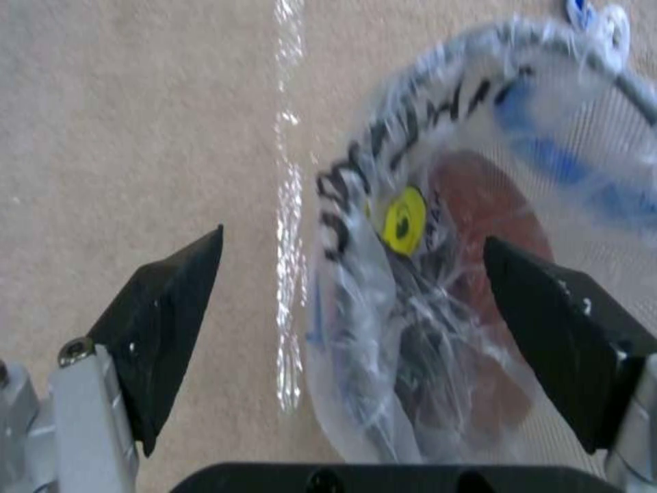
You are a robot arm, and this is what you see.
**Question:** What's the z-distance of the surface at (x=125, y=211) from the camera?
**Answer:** That's 44.2 centimetres.

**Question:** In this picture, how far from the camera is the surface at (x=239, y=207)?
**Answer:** That's 46.1 centimetres.

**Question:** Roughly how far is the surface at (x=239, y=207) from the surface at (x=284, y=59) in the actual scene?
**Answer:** I'd say 16.9 centimetres.

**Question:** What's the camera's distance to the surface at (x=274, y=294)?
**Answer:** Roughly 45.0 centimetres.

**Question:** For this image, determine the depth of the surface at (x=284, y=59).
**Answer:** The camera is 47.2 centimetres from the surface at (x=284, y=59).

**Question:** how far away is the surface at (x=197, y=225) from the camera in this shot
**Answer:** Close to 45.1 centimetres.

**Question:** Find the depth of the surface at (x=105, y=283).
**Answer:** About 42.8 centimetres.

